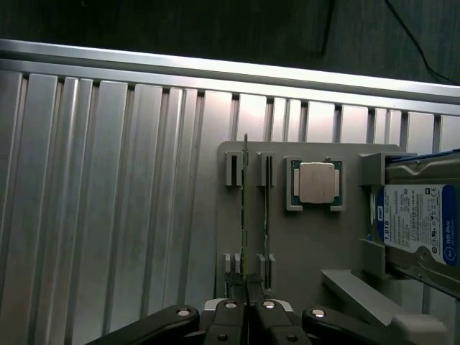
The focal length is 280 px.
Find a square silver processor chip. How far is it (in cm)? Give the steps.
Location: (317, 183)
Edges: (317, 162), (317, 203)
Apparent size = 203 - 162 = 41 px
Physical size ~ 4.3 cm
Distance = focal length * physical size / apparent size = 280 * 4.3 / 41 = 29.4 cm
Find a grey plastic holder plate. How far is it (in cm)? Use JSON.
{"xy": [315, 238], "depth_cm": 31.3}
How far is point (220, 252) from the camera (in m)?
0.31
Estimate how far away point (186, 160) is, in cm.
31.8
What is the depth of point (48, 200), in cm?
31.2
